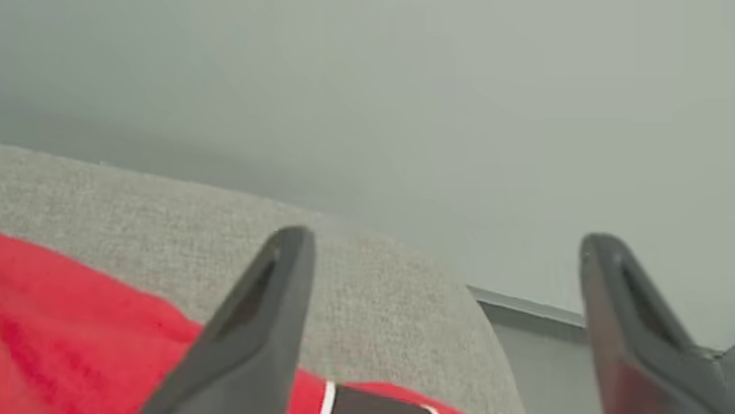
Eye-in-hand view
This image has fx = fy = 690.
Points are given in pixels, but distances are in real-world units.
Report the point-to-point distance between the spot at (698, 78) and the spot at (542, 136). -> It's about 13.6 centimetres.
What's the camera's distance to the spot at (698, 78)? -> Approximately 53.1 centimetres.
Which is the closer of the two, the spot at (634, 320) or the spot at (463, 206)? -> The nearer one is the spot at (634, 320).
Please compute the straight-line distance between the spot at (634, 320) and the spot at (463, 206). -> About 56.4 centimetres apart.
